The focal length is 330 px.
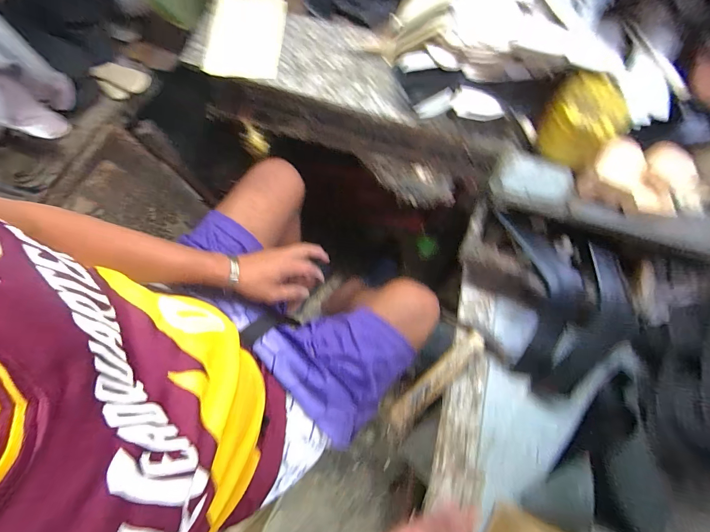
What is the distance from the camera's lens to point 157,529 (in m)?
0.220

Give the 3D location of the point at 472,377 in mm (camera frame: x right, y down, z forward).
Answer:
(201, 192, 568)

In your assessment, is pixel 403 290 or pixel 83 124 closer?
pixel 403 290

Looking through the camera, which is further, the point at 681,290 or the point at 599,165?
the point at 681,290

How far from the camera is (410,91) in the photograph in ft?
1.624

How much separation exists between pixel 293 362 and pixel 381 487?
0.632 metres

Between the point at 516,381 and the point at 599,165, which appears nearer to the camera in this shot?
the point at 599,165

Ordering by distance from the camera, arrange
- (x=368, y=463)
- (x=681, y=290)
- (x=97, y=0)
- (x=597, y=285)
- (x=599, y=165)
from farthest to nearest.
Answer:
1. (x=368, y=463)
2. (x=97, y=0)
3. (x=681, y=290)
4. (x=597, y=285)
5. (x=599, y=165)

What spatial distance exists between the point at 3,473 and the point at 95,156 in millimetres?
699

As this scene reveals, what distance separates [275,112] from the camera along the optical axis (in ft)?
2.032

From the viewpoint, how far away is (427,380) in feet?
1.807

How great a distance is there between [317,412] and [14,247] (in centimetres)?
39.4

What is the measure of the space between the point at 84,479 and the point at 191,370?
0.134m

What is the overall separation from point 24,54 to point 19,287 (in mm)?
522

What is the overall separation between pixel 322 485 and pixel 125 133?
40.00 inches

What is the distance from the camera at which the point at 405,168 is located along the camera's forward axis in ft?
1.930

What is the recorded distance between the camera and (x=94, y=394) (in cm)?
22.5

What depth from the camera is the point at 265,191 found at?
61.1 centimetres

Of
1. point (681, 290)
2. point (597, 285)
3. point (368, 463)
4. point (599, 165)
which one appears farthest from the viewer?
point (368, 463)

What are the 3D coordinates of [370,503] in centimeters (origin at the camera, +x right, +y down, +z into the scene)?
(4.2, 64.4, 89.8)

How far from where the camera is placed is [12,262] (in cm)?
21.4

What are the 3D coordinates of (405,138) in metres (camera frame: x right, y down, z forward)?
(0.087, -0.217, 0.563)

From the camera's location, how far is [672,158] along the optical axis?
46.3 centimetres
